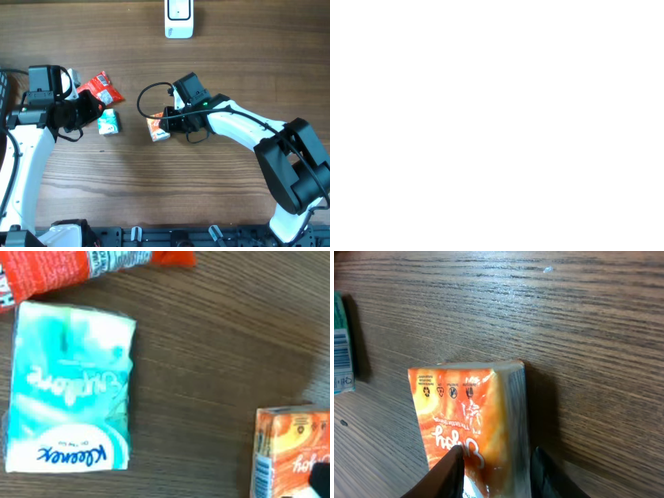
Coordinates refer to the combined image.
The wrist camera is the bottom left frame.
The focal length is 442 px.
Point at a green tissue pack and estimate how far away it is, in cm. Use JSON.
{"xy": [70, 385], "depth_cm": 18.8}
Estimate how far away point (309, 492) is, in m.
0.273
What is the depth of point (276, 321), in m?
0.274
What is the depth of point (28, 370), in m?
0.181
